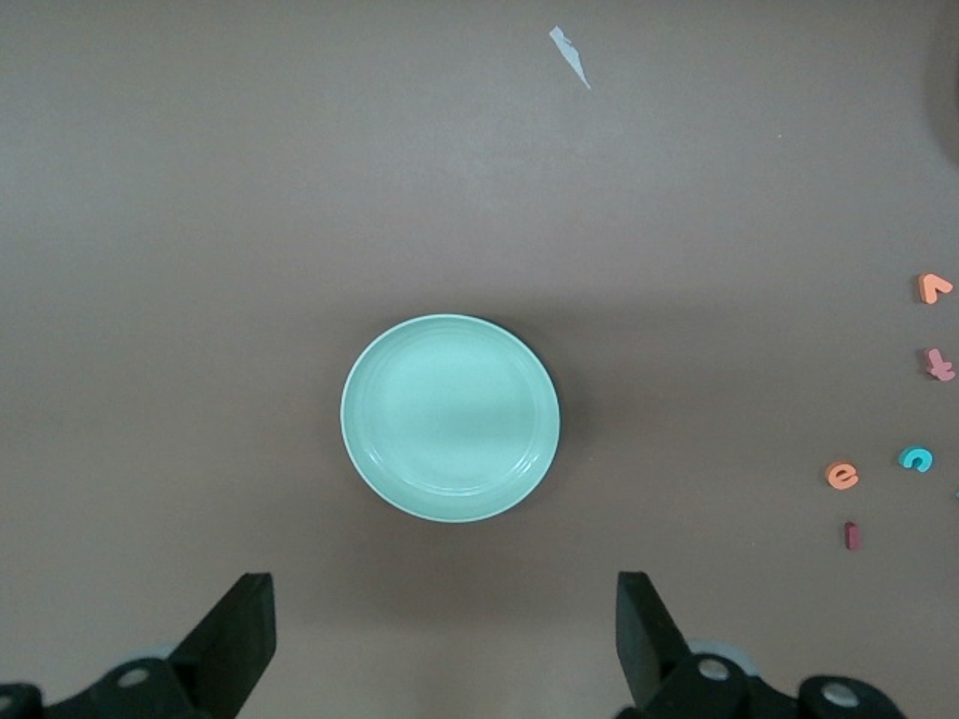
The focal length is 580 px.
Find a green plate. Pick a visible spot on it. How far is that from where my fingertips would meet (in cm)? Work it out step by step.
Where the fingertips would meet: at (447, 585), depth ≈ 16.4 cm
Green plate: at (451, 408), depth ≈ 53.7 cm
Forward = object depth - fingertip depth = 53.7 - 16.4 = 37.3 cm
Right of the fingertips ≈ -1.9 cm
Down from the fingertips ≈ -2.4 cm
Straight-line distance = sqrt(forward^2 + right^2 + down^2) = sqrt(37.3^2 + (-1.9)^2 + (-2.4)^2) = 37.4 cm
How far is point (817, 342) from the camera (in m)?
0.509
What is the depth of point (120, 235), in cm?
52.0
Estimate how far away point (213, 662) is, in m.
0.117
